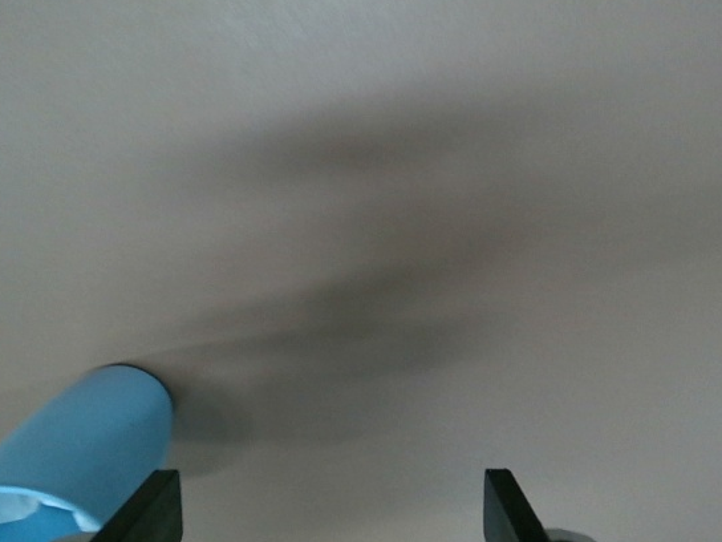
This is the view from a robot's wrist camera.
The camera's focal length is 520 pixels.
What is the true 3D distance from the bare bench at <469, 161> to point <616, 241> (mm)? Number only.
91
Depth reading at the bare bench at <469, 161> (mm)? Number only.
250
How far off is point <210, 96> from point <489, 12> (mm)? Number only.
129
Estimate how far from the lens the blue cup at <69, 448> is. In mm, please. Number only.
221
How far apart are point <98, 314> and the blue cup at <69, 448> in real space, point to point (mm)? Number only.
80
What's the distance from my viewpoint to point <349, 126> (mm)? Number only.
243
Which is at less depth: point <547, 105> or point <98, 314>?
point <547, 105>
